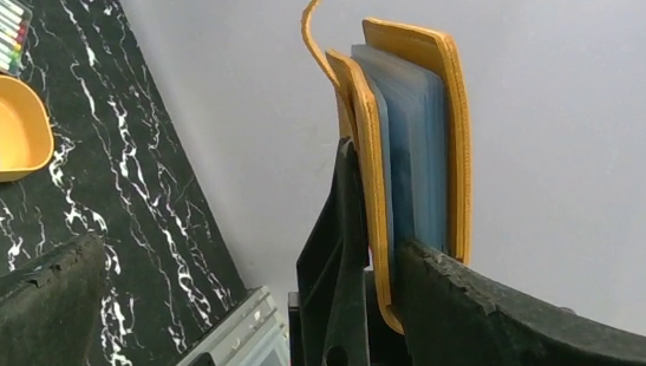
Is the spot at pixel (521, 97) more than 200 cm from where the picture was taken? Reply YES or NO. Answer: NO
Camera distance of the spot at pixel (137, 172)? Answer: I'd say 66.1 cm.
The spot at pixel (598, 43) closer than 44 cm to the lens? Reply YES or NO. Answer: NO
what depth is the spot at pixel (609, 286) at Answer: Looks like 66.1 cm.
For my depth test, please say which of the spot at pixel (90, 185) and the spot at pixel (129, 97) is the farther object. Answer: Farther: the spot at pixel (129, 97)
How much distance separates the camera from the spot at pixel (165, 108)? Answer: Looks like 76.2 cm.
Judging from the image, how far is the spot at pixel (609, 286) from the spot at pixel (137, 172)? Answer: Close to 60.7 cm.
